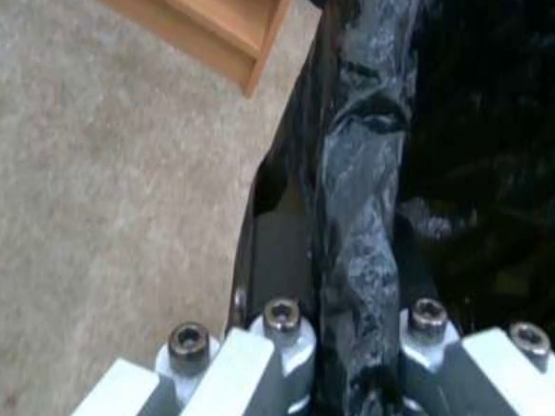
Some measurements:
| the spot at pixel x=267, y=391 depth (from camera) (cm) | 8.1 |
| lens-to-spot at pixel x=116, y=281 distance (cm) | 49.3 |
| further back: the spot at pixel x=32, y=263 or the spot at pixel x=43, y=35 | spot at pixel x=43, y=35 |
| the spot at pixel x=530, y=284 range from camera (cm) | 22.0 |
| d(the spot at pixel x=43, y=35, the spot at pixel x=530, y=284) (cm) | 60.5 |
